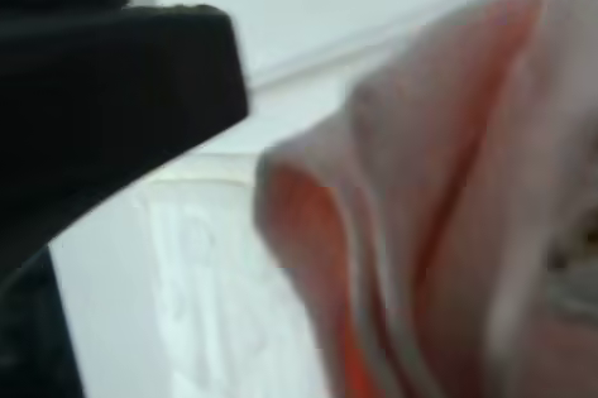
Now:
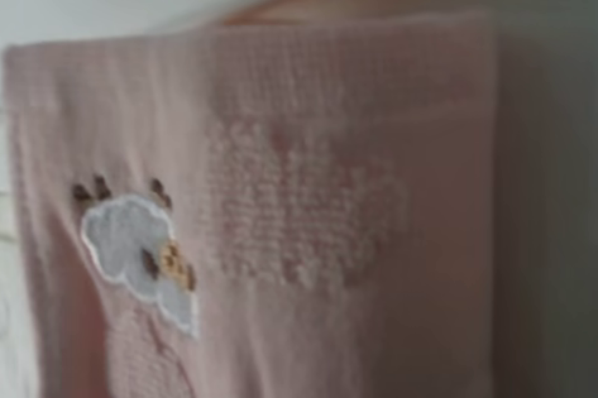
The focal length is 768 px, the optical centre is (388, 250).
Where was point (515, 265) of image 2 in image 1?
out of view
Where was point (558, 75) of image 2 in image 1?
out of view
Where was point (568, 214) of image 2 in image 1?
out of view
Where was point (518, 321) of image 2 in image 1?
out of view
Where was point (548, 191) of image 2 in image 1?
out of view
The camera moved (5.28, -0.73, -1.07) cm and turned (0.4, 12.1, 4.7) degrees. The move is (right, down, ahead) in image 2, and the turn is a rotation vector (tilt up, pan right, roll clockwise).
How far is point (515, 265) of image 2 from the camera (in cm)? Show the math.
Match in image 1: out of view, so can't triangulate
Estimated depth ≈ 15.2 cm
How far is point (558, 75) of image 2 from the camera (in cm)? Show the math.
Match in image 1: out of view, so can't triangulate
Estimated depth ≈ 13.9 cm
